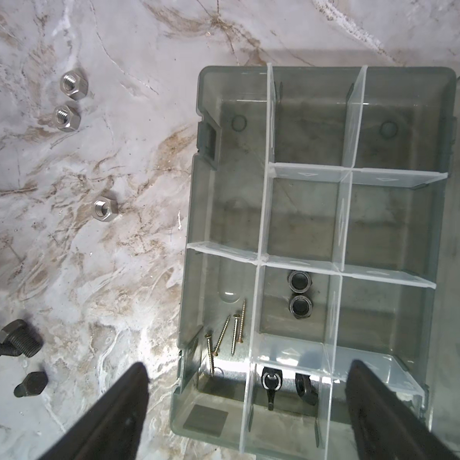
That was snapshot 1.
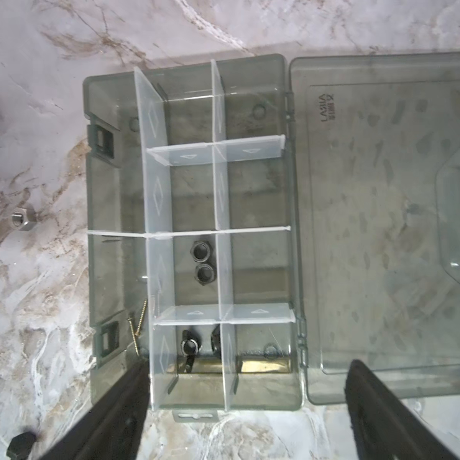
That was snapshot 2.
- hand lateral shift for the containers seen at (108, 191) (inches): 5.8 left
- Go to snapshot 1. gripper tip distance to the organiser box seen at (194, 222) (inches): 5.9
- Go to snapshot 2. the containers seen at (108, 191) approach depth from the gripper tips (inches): 8.1
